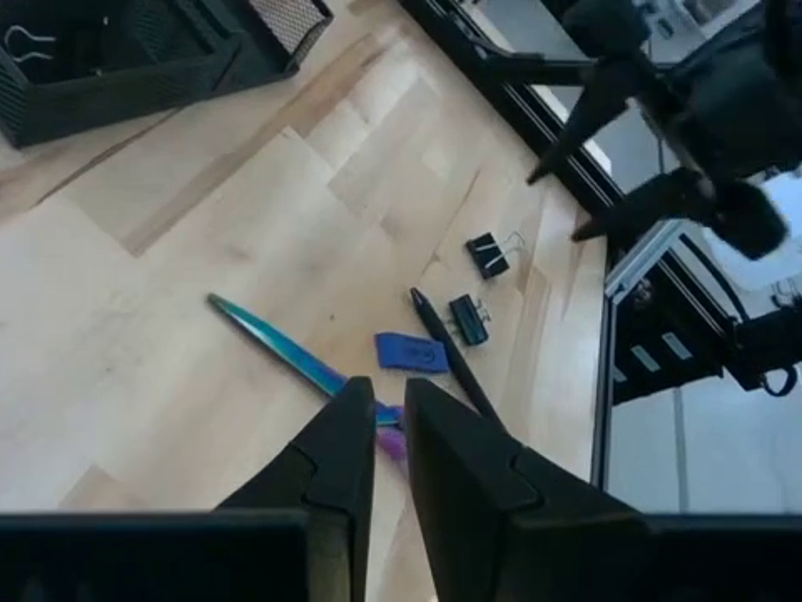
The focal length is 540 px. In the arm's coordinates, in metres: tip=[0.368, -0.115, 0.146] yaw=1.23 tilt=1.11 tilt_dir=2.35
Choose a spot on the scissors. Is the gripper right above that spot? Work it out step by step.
Scissors: pixel (324, 377)
Going straight down, the gripper lands at: (127, 518)
Error right in the picture ≈ 0.081 m
Error up in the picture ≈ 0.080 m
Picture right, in the arm's axes = (cos(yaw), sin(yaw)) = (cos(1.23), sin(1.23)) = (0.334, 0.942)
Picture up, in the arm's axes = (-sin(yaw), cos(yaw)) = (-0.942, 0.334)
Move = error right × picture right + error up × picture up = 0.081 × (0.334, 0.942) + 0.080 × (-0.942, 0.334) = (-0.048, 0.103) m
Goal = tip + move = (0.368, -0.115) + (-0.048, 0.103) = (0.320, -0.012) m
Distance to move = √((-0.048)² + 0.103²) = 0.114 m
Lined up (within 0.02 m)? 0.114 ≥ 0.02, so no
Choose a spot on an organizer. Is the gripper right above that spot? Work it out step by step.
Organizer: pixel (72, 66)
Going straight down, the gripper lands at: (127, 518)
Error right in the picture ≈ -0.075 m
Error up in the picture ≈ 0.199 m
Picture right, in the arm's axes = (cos(yaw), sin(yaw)) = (cos(1.23), sin(1.23)) = (0.334, 0.942)
Picture up, in the arm's axes = (-sin(yaw), cos(yaw)) = (-0.942, 0.334)
Move = error right × picture right + error up × picture up = -0.075 × (0.334, 0.942) + 0.199 × (-0.942, 0.334) = (-0.213, -0.004) m
Goal = tip + move = (0.368, -0.115) + (-0.213, -0.004) = (0.155, -0.119) m
Distance to move = √((-0.213)² + (-0.004)²) = 0.213 m
Lined up (within 0.02 m)? 0.213 ≥ 0.02, so no
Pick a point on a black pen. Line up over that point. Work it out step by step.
Black pen: pixel (428, 316)
Going straight down, the gripper lands at: (127, 518)
Error right in the picture ≈ 0.156 m
Error up in the picture ≈ 0.141 m
Picture right, in the arm's axes = (cos(yaw), sin(yaw)) = (cos(1.23), sin(1.23)) = (0.334, 0.942)
Picture up, in the arm's axes = (-sin(yaw), cos(yaw)) = (-0.942, 0.334)
Move = error right × picture right + error up × picture up = 0.156 × (0.334, 0.942) + 0.141 × (-0.942, 0.334) = (-0.081, 0.194) m
Goal = tip + move = (0.368, -0.115) + (-0.081, 0.194) = (0.287, 0.079) m
Distance to move = √((-0.081)² + 0.194²) = 0.210 m
Lined up before the move (within 0.02 m)? 0.210 ≥ 0.02, so no
